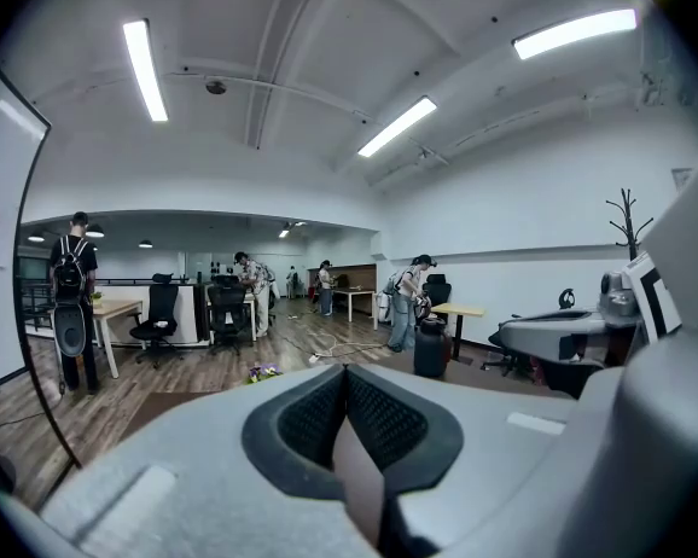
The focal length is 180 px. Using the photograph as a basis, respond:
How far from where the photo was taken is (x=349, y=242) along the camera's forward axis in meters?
5.285

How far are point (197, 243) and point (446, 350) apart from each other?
238.97 inches

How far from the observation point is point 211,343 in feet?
7.811

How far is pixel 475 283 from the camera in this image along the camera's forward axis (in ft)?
8.045

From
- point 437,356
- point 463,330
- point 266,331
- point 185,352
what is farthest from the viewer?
point 266,331

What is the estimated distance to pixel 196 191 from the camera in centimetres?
209.2

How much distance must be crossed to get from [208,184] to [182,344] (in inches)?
97.78

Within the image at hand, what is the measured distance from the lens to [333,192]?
130.25 inches

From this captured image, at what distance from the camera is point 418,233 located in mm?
3192

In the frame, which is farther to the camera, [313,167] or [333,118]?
[313,167]

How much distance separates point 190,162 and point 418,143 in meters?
3.440

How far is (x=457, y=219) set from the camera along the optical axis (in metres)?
2.542

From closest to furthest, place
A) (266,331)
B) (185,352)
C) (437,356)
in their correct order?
(437,356) < (185,352) < (266,331)

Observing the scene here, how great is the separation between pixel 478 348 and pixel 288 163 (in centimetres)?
434.5

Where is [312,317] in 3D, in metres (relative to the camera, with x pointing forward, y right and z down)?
(4.662, -0.964, 1.004)

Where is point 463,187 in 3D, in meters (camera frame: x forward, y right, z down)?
(2.383, 1.764, -1.398)

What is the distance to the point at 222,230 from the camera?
4.592 meters

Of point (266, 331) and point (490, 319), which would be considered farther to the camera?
point (266, 331)

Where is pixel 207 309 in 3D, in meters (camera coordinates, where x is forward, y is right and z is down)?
(2.304, -2.139, 0.472)

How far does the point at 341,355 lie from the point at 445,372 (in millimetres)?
1968

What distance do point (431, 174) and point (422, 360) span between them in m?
3.279

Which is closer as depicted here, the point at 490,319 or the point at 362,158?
the point at 490,319

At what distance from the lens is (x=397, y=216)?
357.8 cm
